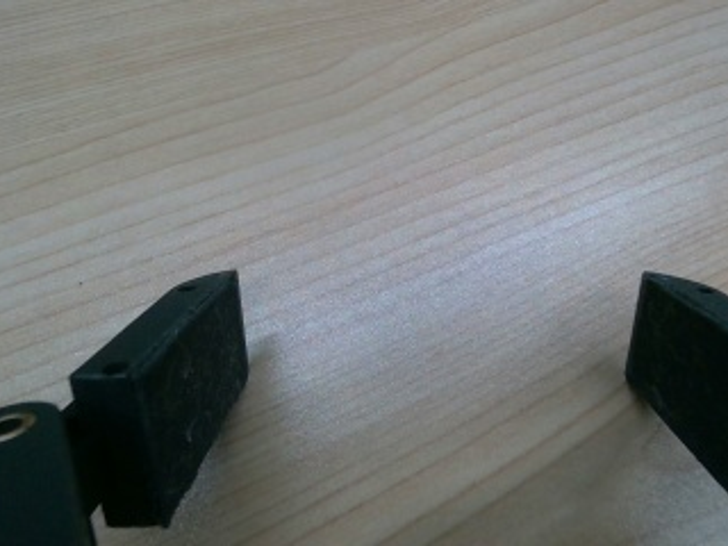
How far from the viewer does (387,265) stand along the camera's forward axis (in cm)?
11.6

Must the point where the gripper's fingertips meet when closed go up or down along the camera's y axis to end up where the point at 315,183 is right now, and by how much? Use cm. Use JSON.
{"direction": "up", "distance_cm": 3.1}

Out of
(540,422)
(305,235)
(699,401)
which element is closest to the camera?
(699,401)

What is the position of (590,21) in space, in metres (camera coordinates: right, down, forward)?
(0.073, -0.081, 0.155)

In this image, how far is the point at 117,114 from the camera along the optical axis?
0.14 metres

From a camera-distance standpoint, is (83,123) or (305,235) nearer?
(305,235)

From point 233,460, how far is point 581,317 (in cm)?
7.9

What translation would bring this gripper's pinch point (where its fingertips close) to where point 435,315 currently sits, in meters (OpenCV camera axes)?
(0.001, 0.002, -0.003)

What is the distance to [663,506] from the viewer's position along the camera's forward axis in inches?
3.51

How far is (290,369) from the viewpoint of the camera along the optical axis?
0.345 ft

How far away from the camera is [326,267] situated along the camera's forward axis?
0.381ft

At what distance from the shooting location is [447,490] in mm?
93

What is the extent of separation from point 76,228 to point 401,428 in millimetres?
92

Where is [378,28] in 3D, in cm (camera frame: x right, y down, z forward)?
(0.5, -7.7, 15.6)

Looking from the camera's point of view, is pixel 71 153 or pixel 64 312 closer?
pixel 64 312

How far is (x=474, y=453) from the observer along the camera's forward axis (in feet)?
0.31

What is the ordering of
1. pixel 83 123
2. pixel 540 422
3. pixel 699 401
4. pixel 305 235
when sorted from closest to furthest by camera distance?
pixel 699 401
pixel 540 422
pixel 305 235
pixel 83 123

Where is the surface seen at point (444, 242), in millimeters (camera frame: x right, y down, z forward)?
(20, -7, 118)

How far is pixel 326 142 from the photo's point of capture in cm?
13.4

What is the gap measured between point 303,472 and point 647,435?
0.07m

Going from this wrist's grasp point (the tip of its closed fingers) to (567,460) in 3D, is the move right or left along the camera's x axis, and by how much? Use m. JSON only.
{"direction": "right", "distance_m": 0.024}

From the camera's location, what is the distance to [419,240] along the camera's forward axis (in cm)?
11.9

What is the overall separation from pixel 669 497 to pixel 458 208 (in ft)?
0.25

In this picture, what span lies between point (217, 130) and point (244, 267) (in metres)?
0.04

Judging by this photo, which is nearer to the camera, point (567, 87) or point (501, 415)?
point (501, 415)

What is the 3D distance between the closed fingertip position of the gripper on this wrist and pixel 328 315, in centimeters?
2.3
